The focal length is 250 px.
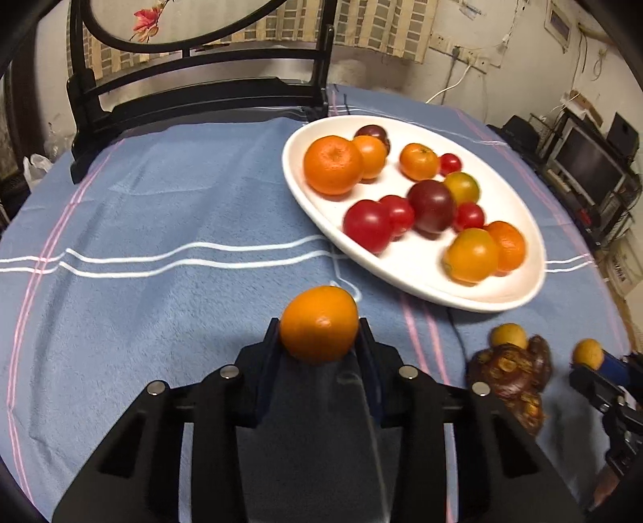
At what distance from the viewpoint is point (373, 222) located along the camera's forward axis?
139 millimetres

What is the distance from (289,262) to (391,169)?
0.509 feet

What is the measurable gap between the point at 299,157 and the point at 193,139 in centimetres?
15.8

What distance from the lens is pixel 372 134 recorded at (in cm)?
20.9

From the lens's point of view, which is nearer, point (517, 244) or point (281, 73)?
point (517, 244)

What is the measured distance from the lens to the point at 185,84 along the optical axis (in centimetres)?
67.7

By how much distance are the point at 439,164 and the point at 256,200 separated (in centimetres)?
18.3

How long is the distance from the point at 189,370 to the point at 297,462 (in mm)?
71

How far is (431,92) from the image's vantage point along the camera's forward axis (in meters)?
0.81

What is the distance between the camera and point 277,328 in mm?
108

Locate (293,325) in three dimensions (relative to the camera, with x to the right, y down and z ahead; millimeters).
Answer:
(-11, 26, 102)

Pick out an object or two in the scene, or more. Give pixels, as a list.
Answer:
- white plate [305,188]

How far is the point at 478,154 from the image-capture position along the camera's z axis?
0.33 m

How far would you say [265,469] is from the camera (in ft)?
0.28

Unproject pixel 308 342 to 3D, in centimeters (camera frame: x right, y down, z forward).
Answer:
(-0.4, 3.2, 9.9)

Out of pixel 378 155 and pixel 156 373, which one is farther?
pixel 378 155

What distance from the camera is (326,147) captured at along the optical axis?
0.541 feet

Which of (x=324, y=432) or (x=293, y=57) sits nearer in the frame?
(x=324, y=432)
